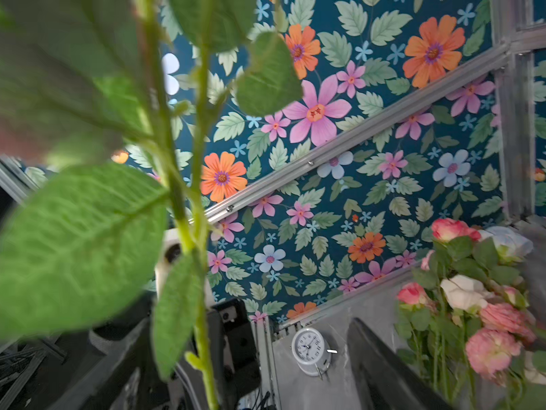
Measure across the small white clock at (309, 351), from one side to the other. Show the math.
Actual size ≈ 8.1 cm
Edge pixels: (296, 361), (326, 341)
Apparent size = √((326 - 296)² + (361 - 341)²) = 36 px
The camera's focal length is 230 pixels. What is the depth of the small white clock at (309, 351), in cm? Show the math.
Depth = focal length × actual size / apparent size = 230 × 8.1 / 36 = 51.8 cm
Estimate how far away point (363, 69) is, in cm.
46.5
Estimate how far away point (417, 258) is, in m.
0.661
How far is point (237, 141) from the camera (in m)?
0.507
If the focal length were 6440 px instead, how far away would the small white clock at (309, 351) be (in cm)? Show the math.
Depth = focal length × actual size / apparent size = 6440 × 8.1 / 36 = 1449.0 cm
